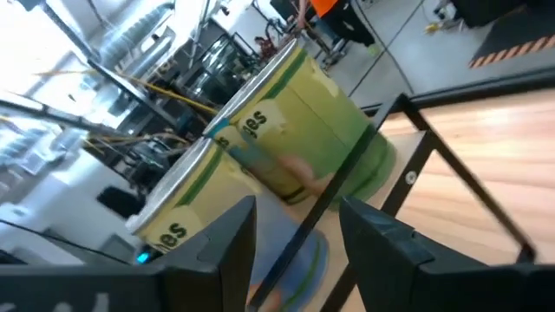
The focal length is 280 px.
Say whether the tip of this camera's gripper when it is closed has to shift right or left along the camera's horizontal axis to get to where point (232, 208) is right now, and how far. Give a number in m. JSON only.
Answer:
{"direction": "left", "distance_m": 0.025}

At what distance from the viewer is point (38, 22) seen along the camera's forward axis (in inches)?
128.62

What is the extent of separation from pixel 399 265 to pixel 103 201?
186.55 inches

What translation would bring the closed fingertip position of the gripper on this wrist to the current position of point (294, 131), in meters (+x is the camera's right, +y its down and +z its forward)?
(0.000, -0.034, 0.057)

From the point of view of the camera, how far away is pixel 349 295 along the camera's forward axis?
157 millimetres

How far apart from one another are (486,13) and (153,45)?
14.182 feet

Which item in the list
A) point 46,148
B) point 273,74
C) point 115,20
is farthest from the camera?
point 115,20

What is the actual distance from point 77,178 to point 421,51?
4.60 metres

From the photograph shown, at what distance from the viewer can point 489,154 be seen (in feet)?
1.05

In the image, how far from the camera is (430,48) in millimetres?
2666

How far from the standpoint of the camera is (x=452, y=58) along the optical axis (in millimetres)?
2240

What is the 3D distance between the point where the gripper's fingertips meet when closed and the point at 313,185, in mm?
81

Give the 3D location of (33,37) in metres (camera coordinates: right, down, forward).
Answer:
(-2.873, -1.426, 3.307)

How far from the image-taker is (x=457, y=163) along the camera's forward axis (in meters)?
0.20

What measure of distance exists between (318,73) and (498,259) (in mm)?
226

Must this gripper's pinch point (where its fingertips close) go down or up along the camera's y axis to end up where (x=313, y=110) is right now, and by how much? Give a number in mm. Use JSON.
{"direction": "up", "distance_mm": 46}

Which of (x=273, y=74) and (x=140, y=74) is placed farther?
(x=140, y=74)

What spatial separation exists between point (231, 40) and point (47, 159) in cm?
323.6

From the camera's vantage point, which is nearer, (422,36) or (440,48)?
(440,48)

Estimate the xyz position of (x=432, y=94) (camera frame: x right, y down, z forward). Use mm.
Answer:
(255, -103, 458)

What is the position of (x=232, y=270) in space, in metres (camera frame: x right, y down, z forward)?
(-0.011, 0.027, 0.068)

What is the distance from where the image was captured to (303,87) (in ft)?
0.53

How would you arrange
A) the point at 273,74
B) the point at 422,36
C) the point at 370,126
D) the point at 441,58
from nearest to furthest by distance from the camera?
the point at 273,74, the point at 370,126, the point at 441,58, the point at 422,36

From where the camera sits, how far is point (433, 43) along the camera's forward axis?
271.0 centimetres

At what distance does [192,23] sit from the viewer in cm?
454.7

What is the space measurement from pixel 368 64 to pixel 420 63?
97.9cm

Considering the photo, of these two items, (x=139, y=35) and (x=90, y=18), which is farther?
(x=139, y=35)
